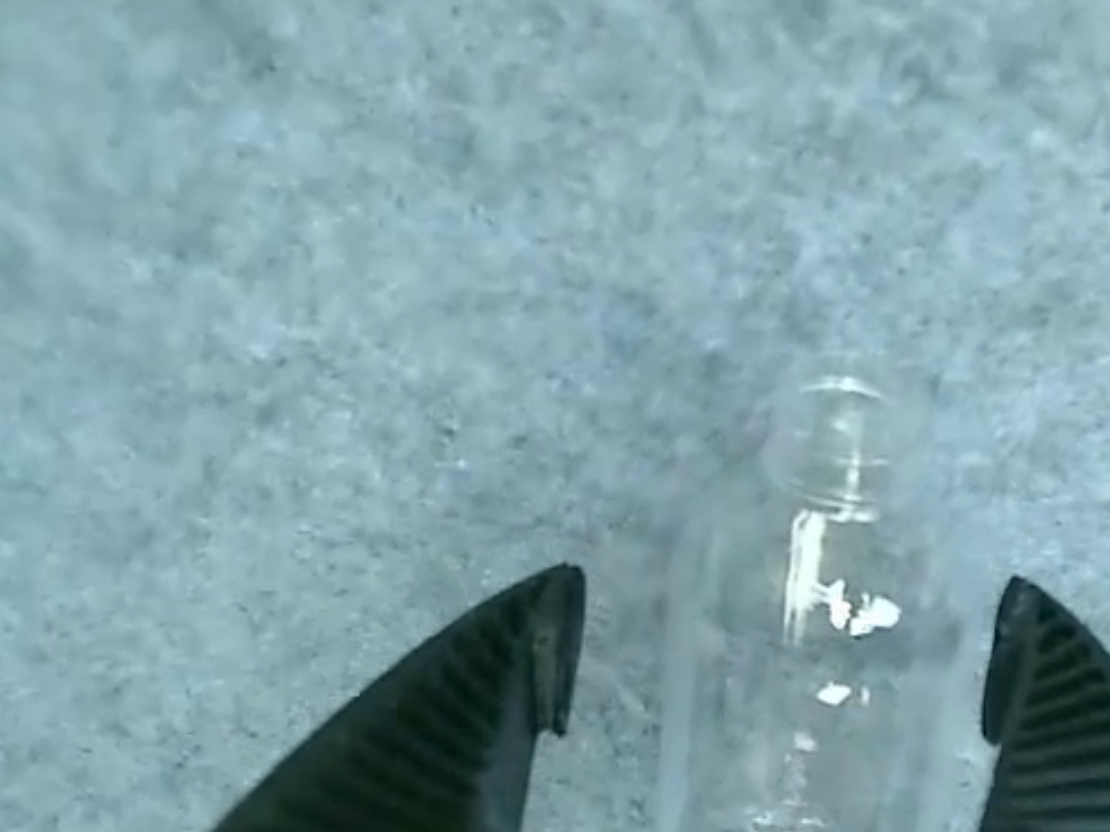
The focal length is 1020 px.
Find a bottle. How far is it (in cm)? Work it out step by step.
Position in the image: (812, 656)
Endpoints: (667, 649), (956, 664)
Size in the image = sqrt((956 - 667)^2 + (664 - 649)^2) = 289 px
Actual size: about 4.6 cm
Distance from the camera = focal length * actual size / size in the image = 1020 * 4.6 / 289 = 16.2 cm
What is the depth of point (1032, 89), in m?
0.122
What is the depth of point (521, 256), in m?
0.139
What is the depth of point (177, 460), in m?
0.162
